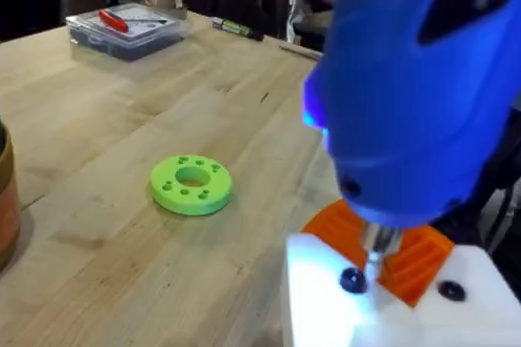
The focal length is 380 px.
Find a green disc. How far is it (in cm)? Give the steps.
Position in the image: (190, 179)
Endpoints: (151, 184), (231, 184)
Apparent size = 231 − 151 = 80 px
Physical size ≈ 8.5 cm
Depth = focal length × physical size ÷ apparent size = 380 × 8.5 ÷ 80 = 40.4 cm
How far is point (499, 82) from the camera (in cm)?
7.8
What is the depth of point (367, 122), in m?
0.085
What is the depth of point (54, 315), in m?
0.286
